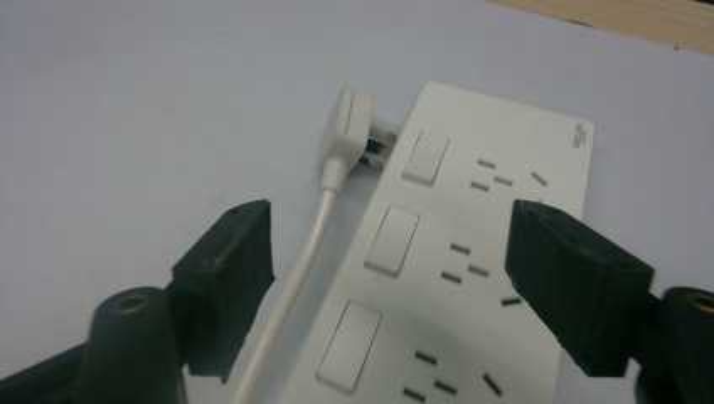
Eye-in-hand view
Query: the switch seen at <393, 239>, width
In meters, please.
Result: 0.013 meters
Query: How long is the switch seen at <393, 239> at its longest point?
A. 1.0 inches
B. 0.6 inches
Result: A. 1.0 inches
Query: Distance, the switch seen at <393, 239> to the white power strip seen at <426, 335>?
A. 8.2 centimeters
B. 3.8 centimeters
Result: B. 3.8 centimeters
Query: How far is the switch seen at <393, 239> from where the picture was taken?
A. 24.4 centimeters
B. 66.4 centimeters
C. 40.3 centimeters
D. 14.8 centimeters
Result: D. 14.8 centimeters
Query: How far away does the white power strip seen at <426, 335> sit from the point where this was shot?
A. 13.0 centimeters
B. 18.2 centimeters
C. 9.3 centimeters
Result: A. 13.0 centimeters
